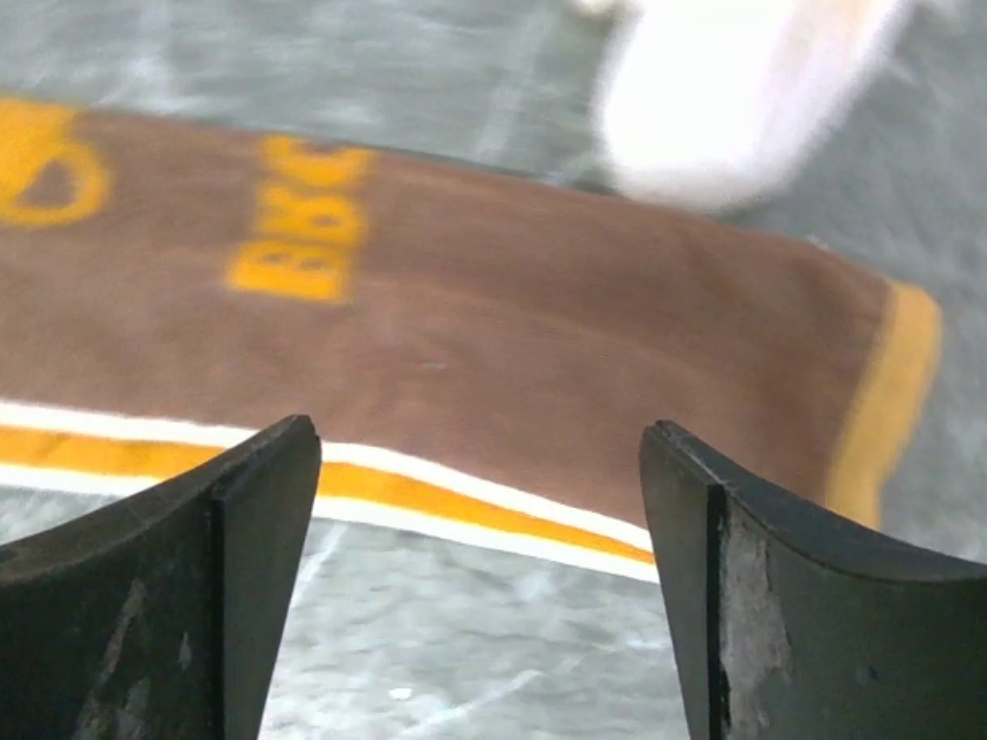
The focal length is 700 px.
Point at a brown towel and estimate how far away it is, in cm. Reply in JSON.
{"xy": [108, 265], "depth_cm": 24.0}
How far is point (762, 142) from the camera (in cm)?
22.7
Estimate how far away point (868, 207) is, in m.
0.26
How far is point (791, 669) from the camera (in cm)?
7.1
